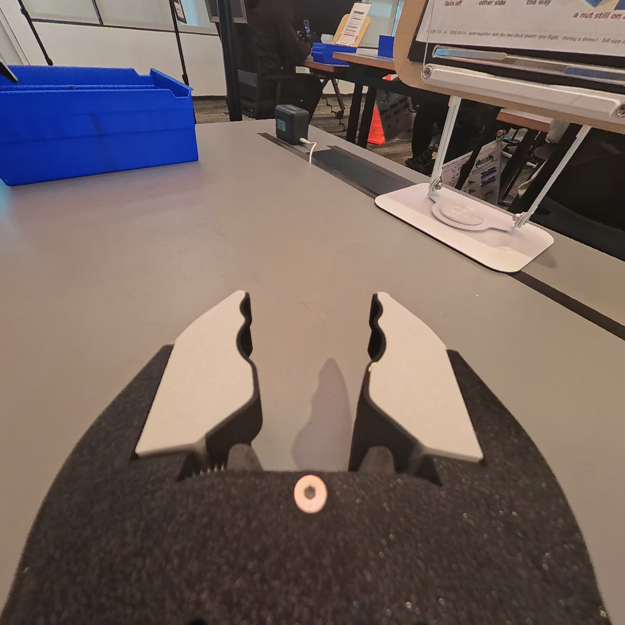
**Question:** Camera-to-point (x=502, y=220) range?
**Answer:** 0.393 m

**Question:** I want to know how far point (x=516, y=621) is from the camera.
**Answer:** 0.036 m

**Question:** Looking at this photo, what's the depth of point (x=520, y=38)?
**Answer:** 0.250 m

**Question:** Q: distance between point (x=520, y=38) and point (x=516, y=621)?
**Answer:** 0.409 m

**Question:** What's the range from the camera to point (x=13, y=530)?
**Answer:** 0.130 m

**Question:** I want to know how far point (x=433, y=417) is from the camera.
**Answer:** 0.068 m

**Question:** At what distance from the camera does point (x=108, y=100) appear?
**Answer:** 0.357 m

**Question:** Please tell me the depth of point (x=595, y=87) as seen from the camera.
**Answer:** 0.231 m

